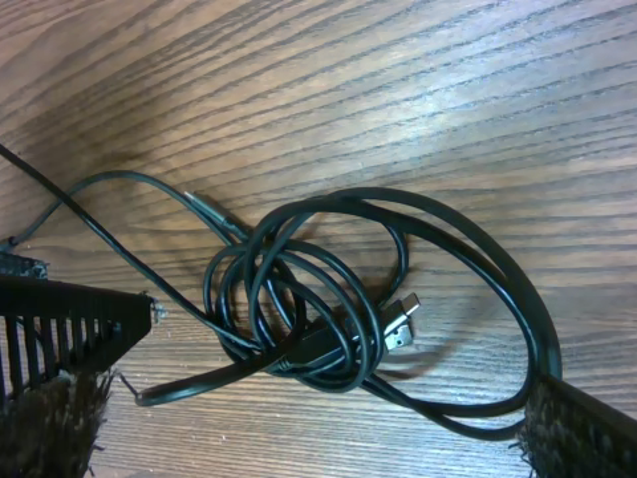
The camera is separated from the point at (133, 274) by 25.7 cm.
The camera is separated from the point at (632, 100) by 16.1 cm.
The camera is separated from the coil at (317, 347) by 20.2 cm.
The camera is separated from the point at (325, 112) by 20.0 cm.
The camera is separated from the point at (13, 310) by 11.6 cm.
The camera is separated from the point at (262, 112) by 21.1 cm.
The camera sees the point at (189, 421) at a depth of 26.5 cm.
